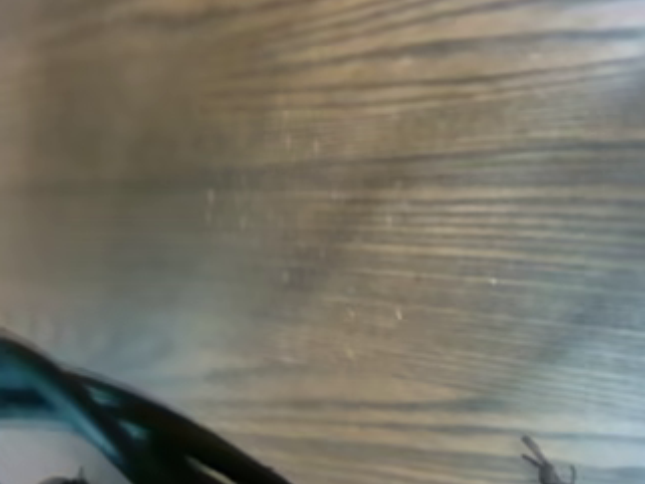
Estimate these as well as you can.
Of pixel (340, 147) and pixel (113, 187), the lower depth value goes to pixel (340, 147).
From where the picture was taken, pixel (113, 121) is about 30.7cm away.
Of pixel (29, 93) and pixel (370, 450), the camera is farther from pixel (29, 93).
